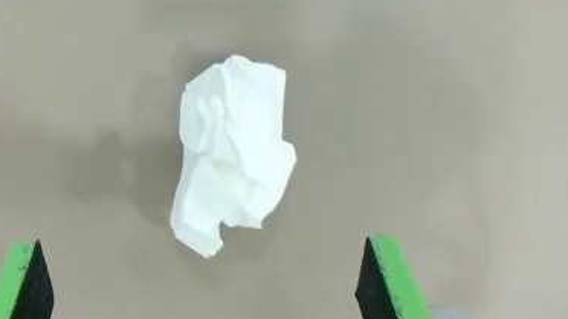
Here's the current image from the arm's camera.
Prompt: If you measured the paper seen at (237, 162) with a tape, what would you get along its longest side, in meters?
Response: 0.061 m

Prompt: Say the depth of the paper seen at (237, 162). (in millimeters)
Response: 195 mm

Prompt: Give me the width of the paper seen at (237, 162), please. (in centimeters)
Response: 4.1 cm

